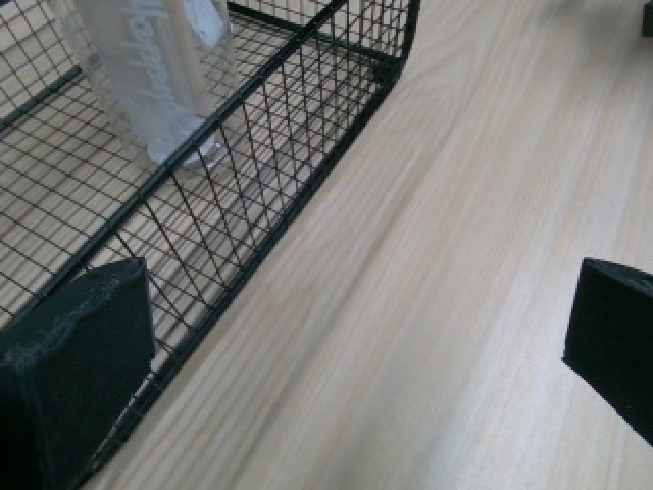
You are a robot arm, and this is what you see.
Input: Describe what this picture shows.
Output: A black wire mesh basket holding a clear container with white writing sits on a light wood-grain surface, with dark gripper fingers at the left and right edges.
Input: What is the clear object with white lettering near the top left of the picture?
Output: A clear bottle or cup
Input: Is it the case that the point at <480, 197> is closer to the camera than the point at <258, 393>?
Output: no
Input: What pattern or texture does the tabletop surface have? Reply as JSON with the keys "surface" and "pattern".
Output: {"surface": "tabletop", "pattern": "wood grain"}
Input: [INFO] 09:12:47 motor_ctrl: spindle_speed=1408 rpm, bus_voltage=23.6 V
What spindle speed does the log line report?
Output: 1408 rpm
